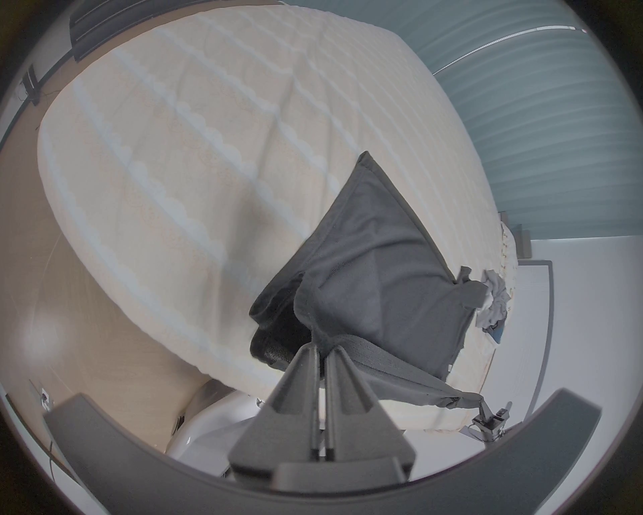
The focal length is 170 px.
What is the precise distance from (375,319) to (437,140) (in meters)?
0.538

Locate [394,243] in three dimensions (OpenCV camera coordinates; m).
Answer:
(0.113, -0.022, 0.255)

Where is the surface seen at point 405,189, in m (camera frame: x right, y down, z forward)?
(0.154, -0.123, 0.283)

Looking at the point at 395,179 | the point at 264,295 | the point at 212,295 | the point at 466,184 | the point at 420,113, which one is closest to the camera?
the point at 212,295

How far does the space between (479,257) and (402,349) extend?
57.3 centimetres

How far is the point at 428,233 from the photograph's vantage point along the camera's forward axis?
0.306 meters

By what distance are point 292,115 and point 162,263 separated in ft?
0.727

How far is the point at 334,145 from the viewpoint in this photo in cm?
21.2

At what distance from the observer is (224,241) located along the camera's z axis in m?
0.149

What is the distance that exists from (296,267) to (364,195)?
0.136 m

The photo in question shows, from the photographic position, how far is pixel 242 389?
6.11 inches

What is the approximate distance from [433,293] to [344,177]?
29.1 centimetres

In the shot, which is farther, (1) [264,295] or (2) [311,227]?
(2) [311,227]

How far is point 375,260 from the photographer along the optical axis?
0.233 metres

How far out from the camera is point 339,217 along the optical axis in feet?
0.684

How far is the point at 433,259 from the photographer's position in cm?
31.7

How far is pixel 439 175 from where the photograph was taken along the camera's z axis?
37.0cm

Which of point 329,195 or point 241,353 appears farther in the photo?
point 329,195

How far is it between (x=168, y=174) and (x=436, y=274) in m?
0.450

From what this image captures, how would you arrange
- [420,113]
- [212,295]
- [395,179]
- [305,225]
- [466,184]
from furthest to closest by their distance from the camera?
[466,184] → [420,113] → [395,179] → [305,225] → [212,295]

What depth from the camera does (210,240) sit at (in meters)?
0.143

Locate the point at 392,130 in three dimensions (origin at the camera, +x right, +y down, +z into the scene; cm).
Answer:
(14.2, -25.1, 28.1)

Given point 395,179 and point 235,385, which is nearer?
point 235,385
